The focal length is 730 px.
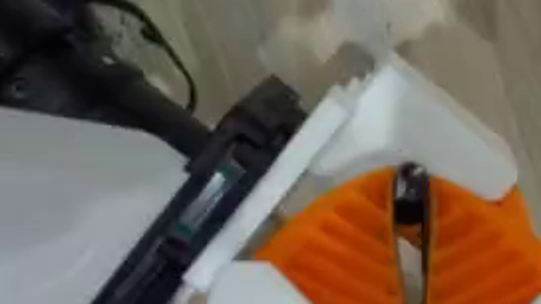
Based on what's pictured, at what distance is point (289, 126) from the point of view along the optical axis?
0.214 m

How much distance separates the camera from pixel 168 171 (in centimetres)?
20.7

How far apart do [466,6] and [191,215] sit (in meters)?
0.220

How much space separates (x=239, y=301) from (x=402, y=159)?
7.0cm

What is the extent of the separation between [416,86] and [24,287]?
114mm

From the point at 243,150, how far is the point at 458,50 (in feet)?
0.674

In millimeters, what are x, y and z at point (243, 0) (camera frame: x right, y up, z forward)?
(-13, 80, 397)

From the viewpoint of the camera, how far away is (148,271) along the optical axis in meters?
0.218

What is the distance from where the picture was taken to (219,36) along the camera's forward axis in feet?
1.331

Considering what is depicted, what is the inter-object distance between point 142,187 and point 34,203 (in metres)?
0.031

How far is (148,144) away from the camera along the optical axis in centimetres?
20.9

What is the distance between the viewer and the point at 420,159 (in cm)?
20.5

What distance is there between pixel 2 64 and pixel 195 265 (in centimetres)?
7.8

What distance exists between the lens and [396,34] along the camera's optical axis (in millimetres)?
380

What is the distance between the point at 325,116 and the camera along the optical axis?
0.665ft

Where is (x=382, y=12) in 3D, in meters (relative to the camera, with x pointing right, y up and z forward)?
(0.059, 0.073, 0.379)

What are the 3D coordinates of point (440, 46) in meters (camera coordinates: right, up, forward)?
(0.089, 0.056, 0.376)

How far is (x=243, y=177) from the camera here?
209mm
